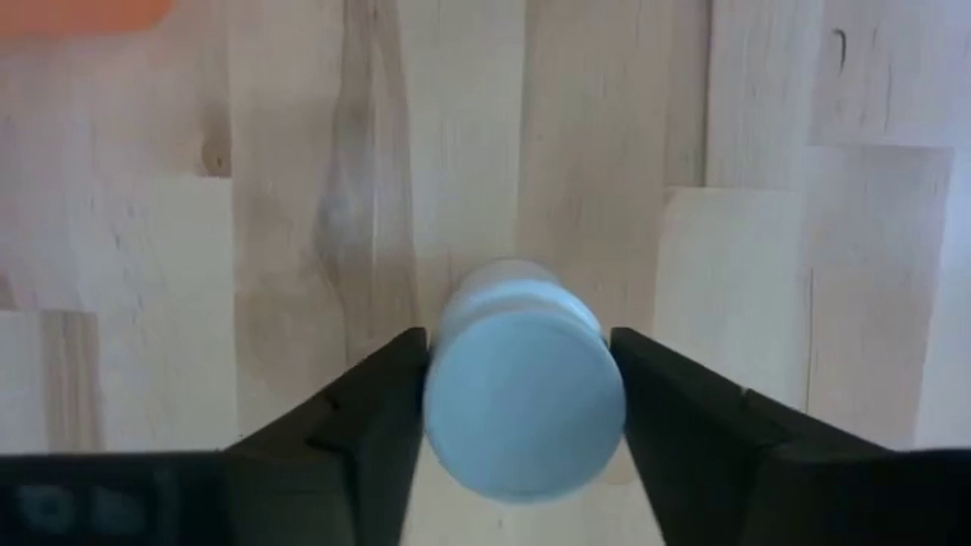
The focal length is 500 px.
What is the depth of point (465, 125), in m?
0.148
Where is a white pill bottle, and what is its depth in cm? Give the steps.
Location: (524, 398)
Edge pixels: (425, 381), (622, 381)
Span in pixels = 622 - 425 = 197 px
Actual span ≈ 3.4 cm
Depth = focal length × actual span / span in pixels = 500 × 3.4 / 197 = 8.6 cm
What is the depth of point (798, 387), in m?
0.156
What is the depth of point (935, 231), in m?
0.151
